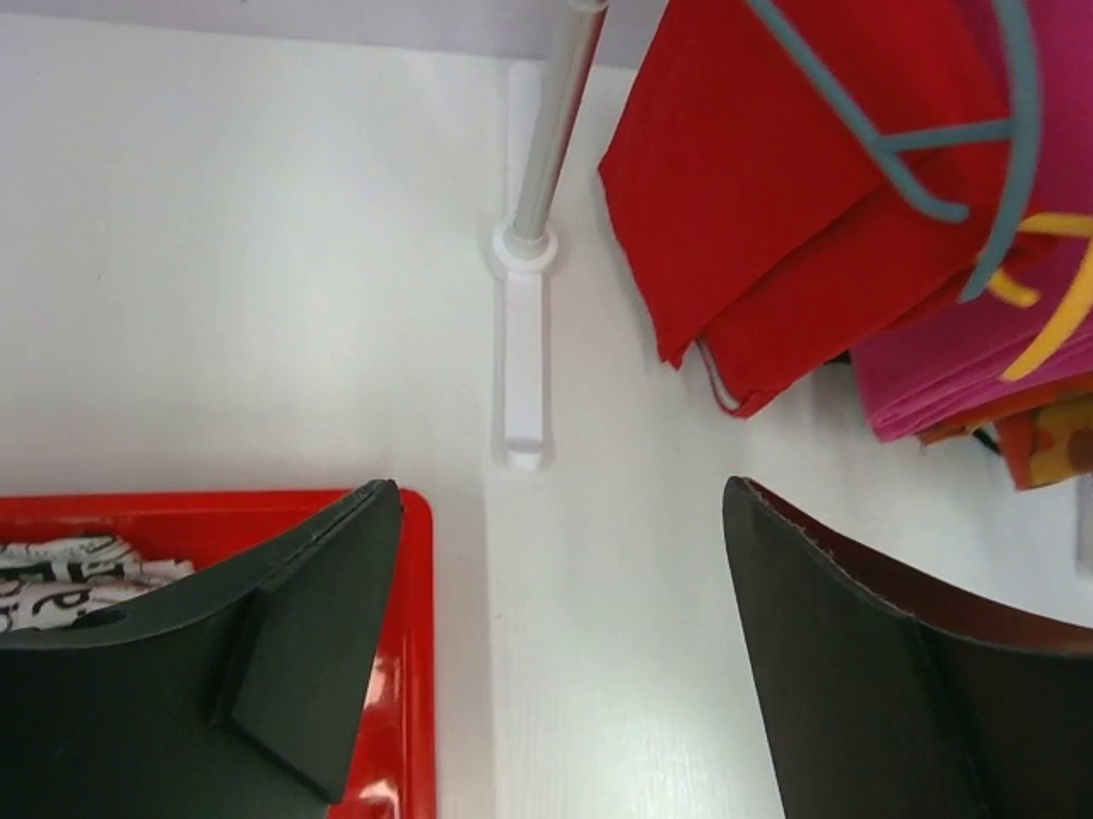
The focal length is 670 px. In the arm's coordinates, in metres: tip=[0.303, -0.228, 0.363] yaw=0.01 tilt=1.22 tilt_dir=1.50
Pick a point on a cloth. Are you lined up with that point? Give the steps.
Cloth: pixel (58, 580)
Spot straight below the gripper: (465, 602)
Gap right in the image ≈ -0.250 m
Gap up in the image ≈ 0.005 m
Image right, in the arm's axes = (cos(yaw), sin(yaw)) = (cos(0.01), sin(0.01)) = (1.000, 0.010)
Image up, in the arm's axes = (-sin(yaw), cos(yaw)) = (-0.010, 1.000)
Move = gap right × image right + gap up × image up = -0.250 × (1.000, 0.010) + 0.005 × (-0.010, 1.000) = (-0.250, 0.003) m
Goal = tip + move = (0.303, -0.228) + (-0.250, 0.003) = (0.053, -0.225) m
Distance to move = √((-0.250)² + 0.003²) = 0.250 m
Lined up (within 0.02 m)? 0.250 ≥ 0.02, so no
